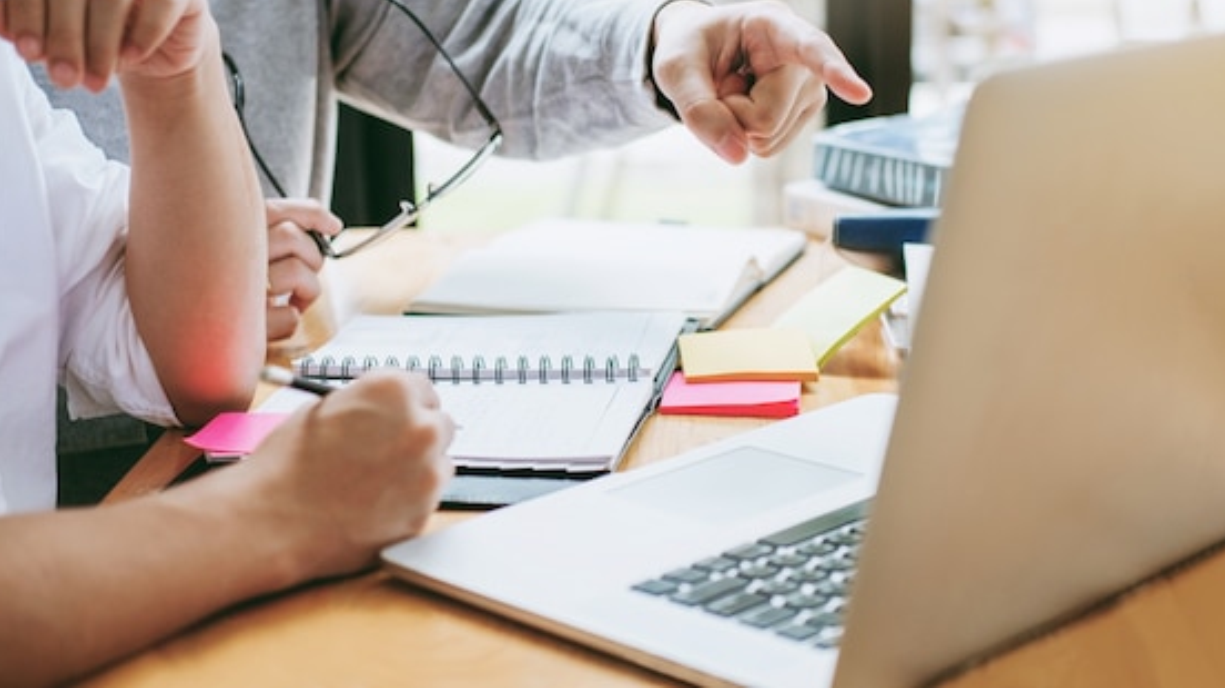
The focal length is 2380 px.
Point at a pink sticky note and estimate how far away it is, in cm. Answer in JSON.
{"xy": [731, 398], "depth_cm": 125.2}
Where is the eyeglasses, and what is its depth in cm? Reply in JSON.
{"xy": [405, 205], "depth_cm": 155.3}
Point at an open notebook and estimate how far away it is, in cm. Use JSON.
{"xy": [613, 267], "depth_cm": 148.8}
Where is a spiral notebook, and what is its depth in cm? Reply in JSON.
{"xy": [520, 378], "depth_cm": 128.9}
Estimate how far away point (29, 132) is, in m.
1.279
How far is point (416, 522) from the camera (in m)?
1.077
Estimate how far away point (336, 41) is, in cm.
177.3
